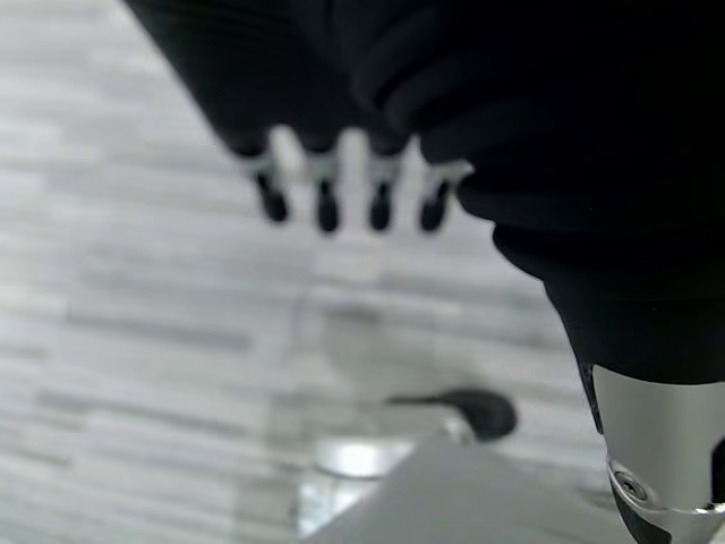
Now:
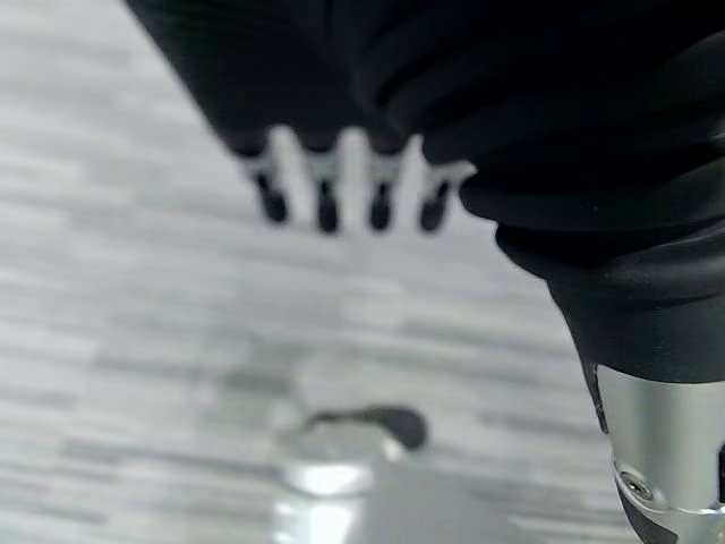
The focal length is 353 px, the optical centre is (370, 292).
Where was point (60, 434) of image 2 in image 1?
[33, 384]
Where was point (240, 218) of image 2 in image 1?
[205, 172]
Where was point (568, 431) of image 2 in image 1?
[547, 399]
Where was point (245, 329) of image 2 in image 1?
[206, 285]
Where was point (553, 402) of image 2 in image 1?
[532, 368]
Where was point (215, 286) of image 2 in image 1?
[178, 242]
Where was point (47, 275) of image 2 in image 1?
[23, 233]
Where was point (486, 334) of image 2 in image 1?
[461, 294]
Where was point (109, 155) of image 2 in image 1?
[81, 113]
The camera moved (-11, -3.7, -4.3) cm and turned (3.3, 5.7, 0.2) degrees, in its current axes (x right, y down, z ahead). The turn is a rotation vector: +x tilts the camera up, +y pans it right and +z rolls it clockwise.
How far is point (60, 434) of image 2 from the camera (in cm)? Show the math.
Same point in image 1: (33, 384)
Lens distortion: small
With the camera's turn undone = (33, 384) rotated by (-3.3, -5.7, -0.2) degrees = (-48, 419)
Parallax in x = -48 - 60 = -108 px
Pixels from centre = -48 - 370 = -418 px
Depth = (focal length * move right - pixels from centre * move ahead) / parallax = (353 * (-11) - (-418) * (-4.3)) / (-108) = (-3883 - 1797.4) / (-108) = -5680.4 / (-108) = 52.6 cm
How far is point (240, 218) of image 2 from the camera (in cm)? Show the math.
Same point in image 1: (205, 172)
Lens distortion: small
With the camera's turn undone = (205, 172) rotated by (-3.3, -5.7, -0.2) degrees = (163, 189)
Parallax in x = 163 - 240 = -77 px
Pixels from centre = 163 - 370 = -207 px
Depth = (focal length * move right - pixels from centre * move ahead) / parallax = (353 * (-11) - (-207) * (-4.3)) / (-77) = (-3883 - 890.1) / (-77) = -4773.1 / (-77) = 62.0 cm
